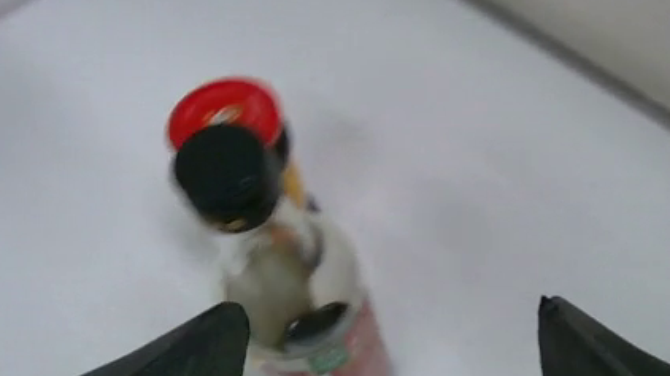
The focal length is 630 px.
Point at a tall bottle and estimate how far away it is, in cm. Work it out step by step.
Location: (289, 267)
Opposite edges: (230, 299), (352, 248)
Size in the image = √((352 - 230)² + (299 - 248)²) = 132 px
Real size ≈ 5.3 cm
Distance from the camera = focal length · real size / size in the image = 630 · 5.3 / 132 = 25.3 cm
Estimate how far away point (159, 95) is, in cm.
54.9
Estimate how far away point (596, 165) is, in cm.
48.5
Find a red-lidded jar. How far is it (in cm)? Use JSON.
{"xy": [243, 102], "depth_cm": 35.8}
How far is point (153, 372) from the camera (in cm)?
10.1
